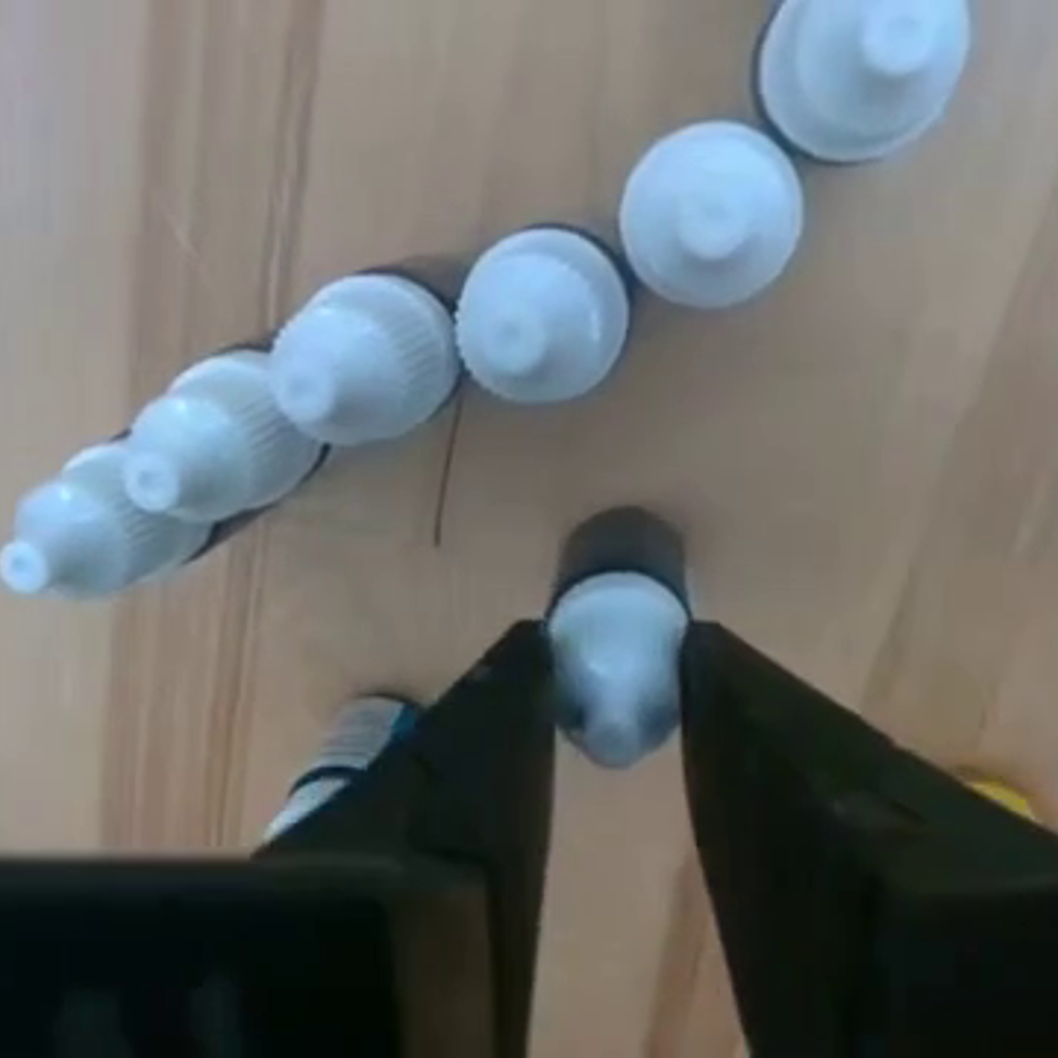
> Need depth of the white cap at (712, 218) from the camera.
8.3 centimetres.
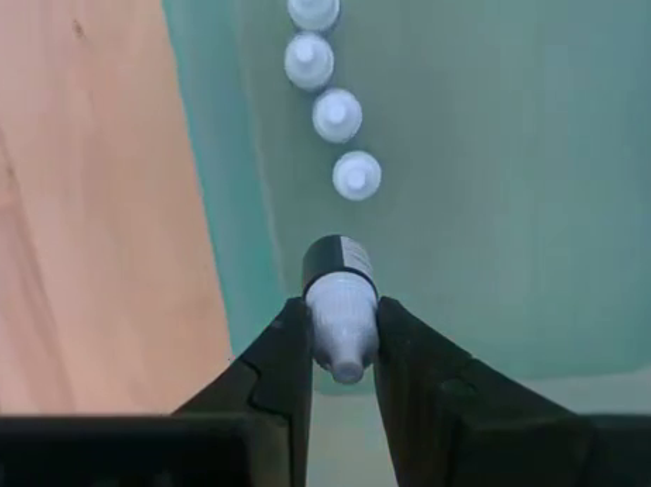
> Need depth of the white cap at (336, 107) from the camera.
15.3 centimetres.
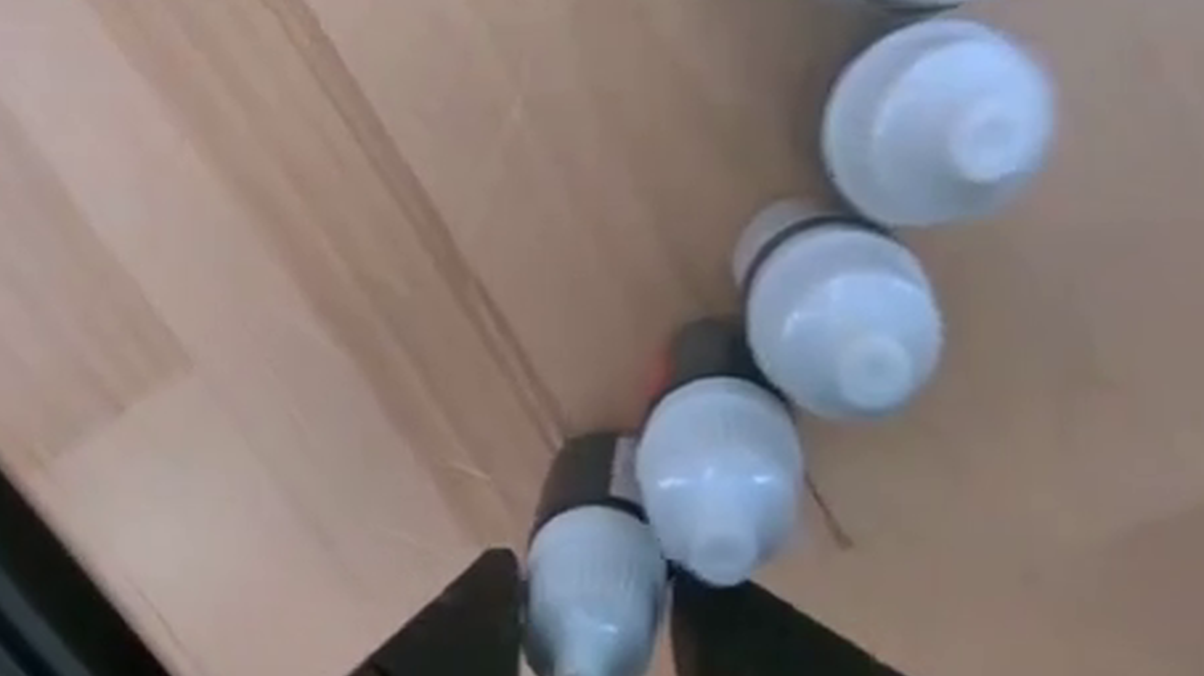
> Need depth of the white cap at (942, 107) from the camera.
6.7 centimetres.
